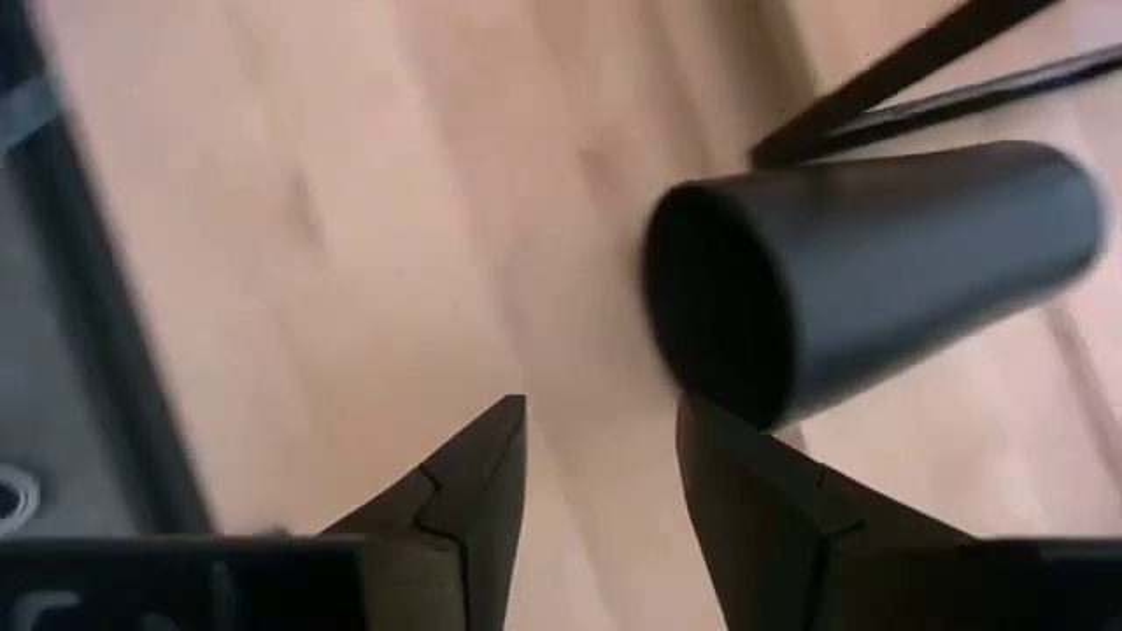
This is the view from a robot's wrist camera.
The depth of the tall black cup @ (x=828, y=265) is 150 mm.
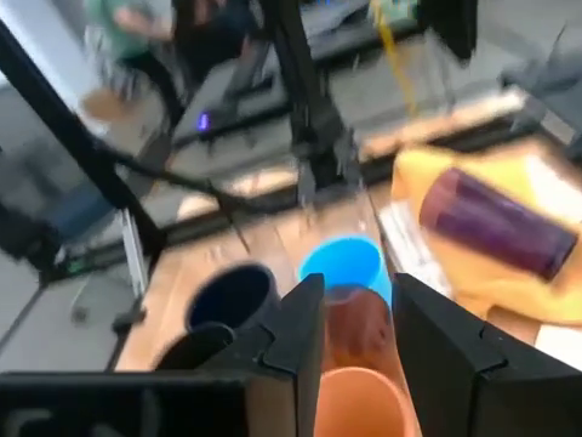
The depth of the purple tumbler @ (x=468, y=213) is 458 mm.
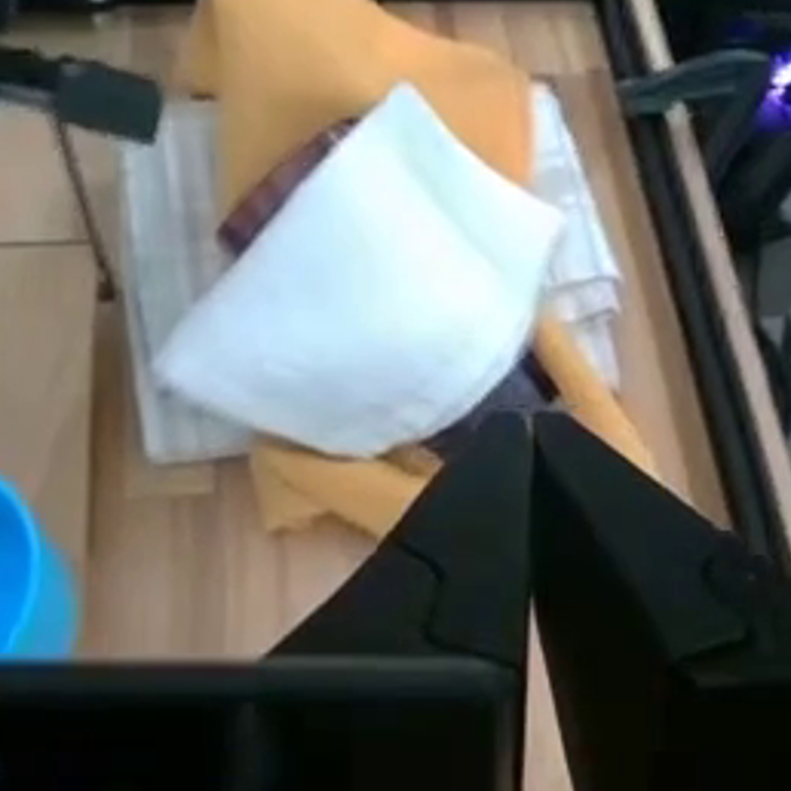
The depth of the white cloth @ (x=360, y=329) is 418 mm.
